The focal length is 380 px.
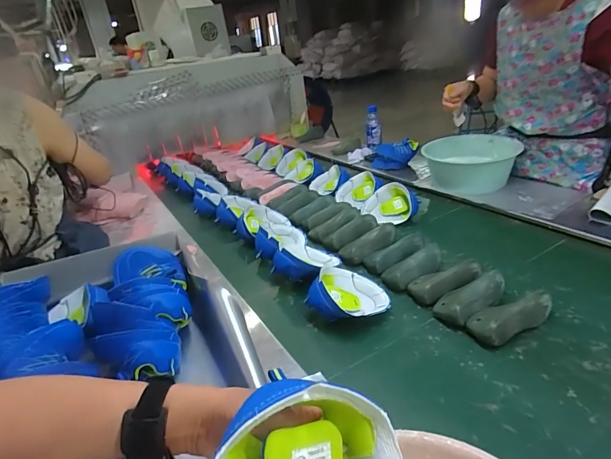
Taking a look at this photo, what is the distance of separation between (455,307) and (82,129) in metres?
1.806

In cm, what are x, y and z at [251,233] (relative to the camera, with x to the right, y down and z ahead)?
(-16.4, 1.1, 115.3)

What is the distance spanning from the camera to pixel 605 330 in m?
0.707

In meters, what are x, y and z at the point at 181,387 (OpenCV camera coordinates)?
(-0.111, 0.141, 0.340)

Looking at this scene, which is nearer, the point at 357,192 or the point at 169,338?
the point at 169,338

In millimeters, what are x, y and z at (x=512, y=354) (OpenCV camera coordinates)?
(372, 225, 684)

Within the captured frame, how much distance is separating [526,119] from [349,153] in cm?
77.6

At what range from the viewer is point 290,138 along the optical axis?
230.4cm

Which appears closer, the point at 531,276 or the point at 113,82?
the point at 531,276

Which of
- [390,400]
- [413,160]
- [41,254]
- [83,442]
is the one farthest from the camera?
[413,160]

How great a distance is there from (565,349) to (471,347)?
15.7cm

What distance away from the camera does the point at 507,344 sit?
70.3cm

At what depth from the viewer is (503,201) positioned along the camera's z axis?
1.203 metres

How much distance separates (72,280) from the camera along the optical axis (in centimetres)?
85.5

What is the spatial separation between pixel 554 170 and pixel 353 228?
70.2 centimetres

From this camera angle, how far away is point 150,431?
1.045ft

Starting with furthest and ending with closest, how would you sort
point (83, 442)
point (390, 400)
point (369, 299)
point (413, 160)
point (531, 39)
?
point (413, 160)
point (531, 39)
point (369, 299)
point (390, 400)
point (83, 442)

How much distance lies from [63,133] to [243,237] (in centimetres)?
55.1

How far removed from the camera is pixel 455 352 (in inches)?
27.68

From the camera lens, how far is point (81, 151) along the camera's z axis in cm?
105.3

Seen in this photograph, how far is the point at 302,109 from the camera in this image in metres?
2.321

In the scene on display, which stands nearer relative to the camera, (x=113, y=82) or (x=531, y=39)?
(x=531, y=39)

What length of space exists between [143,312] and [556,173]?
1.268m
